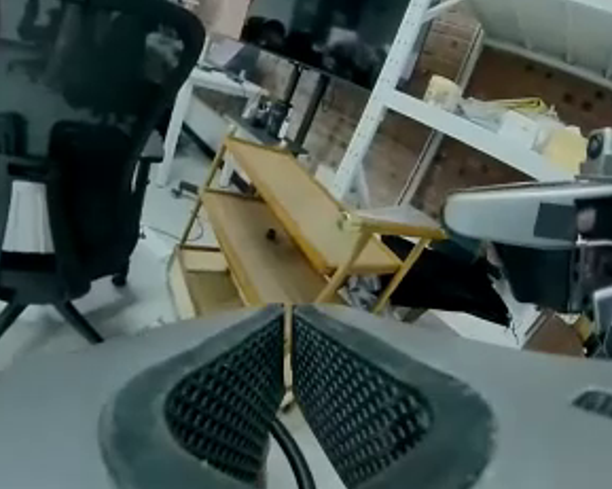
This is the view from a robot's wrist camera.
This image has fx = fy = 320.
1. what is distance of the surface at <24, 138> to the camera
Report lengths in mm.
The surface at <24, 138> sits about 434mm away.
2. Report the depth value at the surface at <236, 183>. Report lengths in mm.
It's roughly 2154mm from the lens.
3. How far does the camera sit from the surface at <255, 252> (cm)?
Close to 100.9cm.
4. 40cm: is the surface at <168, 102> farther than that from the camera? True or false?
True.
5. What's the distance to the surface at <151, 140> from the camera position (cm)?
Approximately 85.7cm.
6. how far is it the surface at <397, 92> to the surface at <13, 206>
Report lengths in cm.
Roughly 97.7cm.
